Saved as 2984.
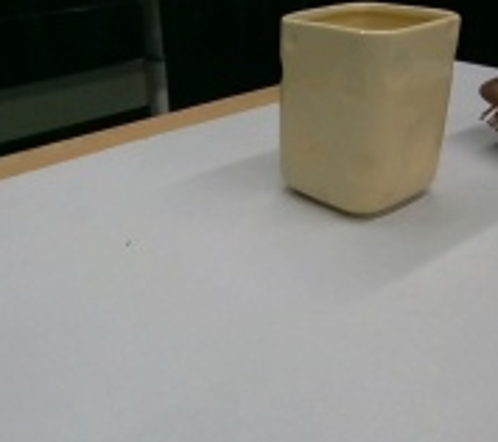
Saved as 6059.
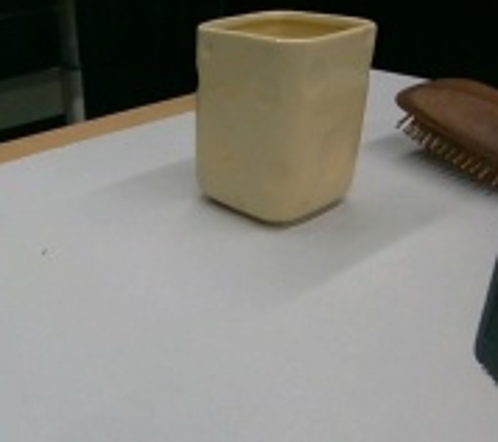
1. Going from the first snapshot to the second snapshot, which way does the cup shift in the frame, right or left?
left
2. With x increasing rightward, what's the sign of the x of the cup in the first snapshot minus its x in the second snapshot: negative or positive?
positive
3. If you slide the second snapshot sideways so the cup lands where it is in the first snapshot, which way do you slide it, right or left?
right
